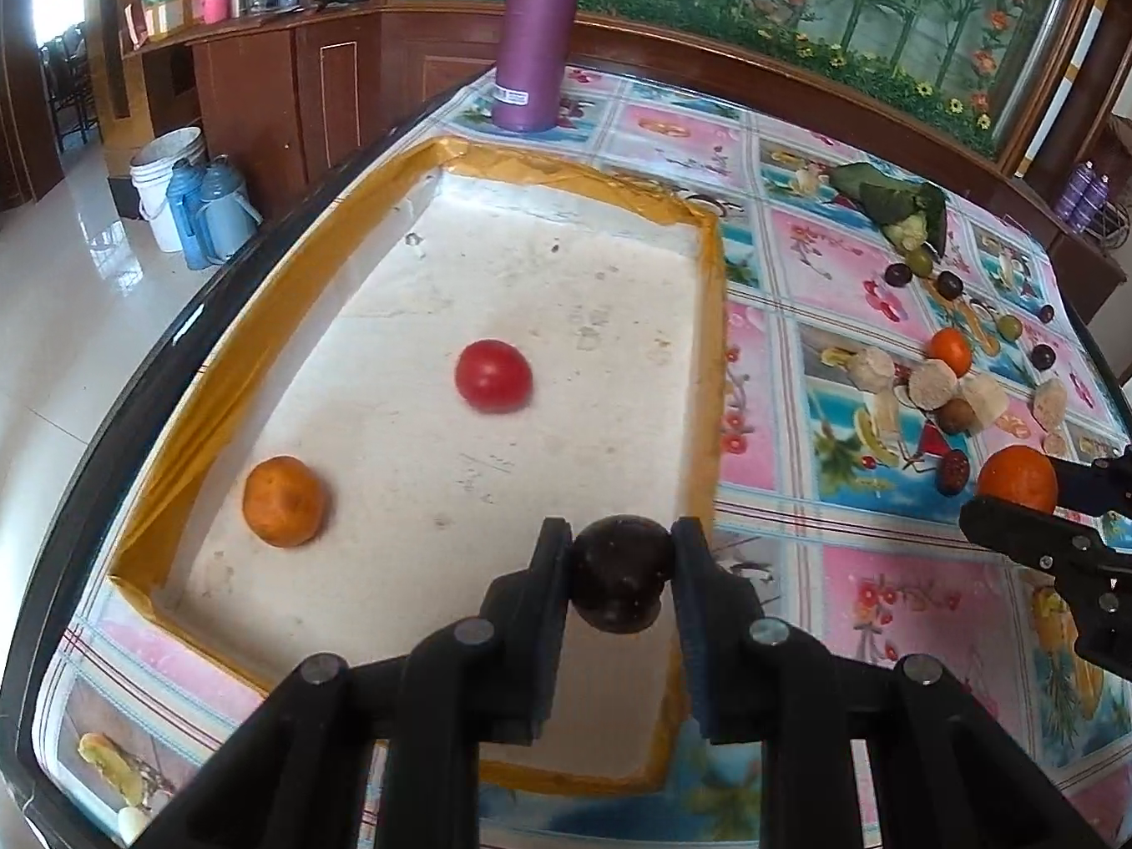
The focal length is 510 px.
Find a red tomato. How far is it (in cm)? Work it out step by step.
Pixel: (493, 375)
Edge pixels: (454, 376), (533, 376)
Size in the image = 533 - 454 = 79 px
Real size ≈ 3.2 cm
Depth = focal length * real size / size in the image = 510 * 3.2 / 79 = 20.7 cm
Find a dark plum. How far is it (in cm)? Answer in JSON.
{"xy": [623, 571], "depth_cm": 10.6}
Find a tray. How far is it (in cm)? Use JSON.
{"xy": [713, 344], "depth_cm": 22.2}
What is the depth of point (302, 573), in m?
0.15
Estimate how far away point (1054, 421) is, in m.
0.30
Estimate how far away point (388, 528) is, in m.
0.17
